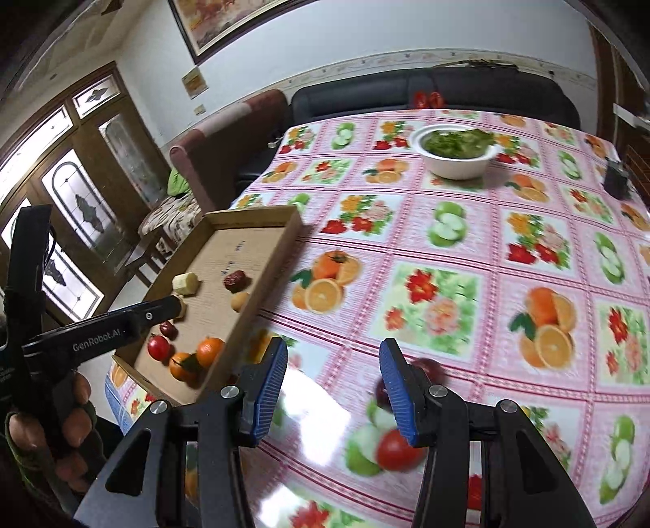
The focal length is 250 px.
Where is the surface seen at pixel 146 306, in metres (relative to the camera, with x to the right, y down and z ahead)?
(-0.136, 0.019, 0.146)

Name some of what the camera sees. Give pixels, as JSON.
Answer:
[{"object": "blurred dark red fruit", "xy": [431, 372]}]

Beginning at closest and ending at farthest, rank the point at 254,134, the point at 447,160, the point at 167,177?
the point at 447,160, the point at 254,134, the point at 167,177

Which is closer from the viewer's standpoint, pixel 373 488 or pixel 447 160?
pixel 373 488

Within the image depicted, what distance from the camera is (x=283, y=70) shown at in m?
1.381

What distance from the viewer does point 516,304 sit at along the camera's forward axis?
7.69 inches

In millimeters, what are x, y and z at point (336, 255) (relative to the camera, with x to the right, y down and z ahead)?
(6, -30, 309)

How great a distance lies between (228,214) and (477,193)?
400 mm

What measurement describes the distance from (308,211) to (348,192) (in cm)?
7.4

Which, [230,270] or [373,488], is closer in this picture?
[373,488]

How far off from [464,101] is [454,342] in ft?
4.514

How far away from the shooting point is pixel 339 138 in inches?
19.57

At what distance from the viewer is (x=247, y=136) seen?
136.3 centimetres

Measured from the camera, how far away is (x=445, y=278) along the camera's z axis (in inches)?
9.49

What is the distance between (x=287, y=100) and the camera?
156.6cm

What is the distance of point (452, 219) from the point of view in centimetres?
28.9

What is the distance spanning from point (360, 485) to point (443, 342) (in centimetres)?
13.9

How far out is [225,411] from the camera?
0.067 metres
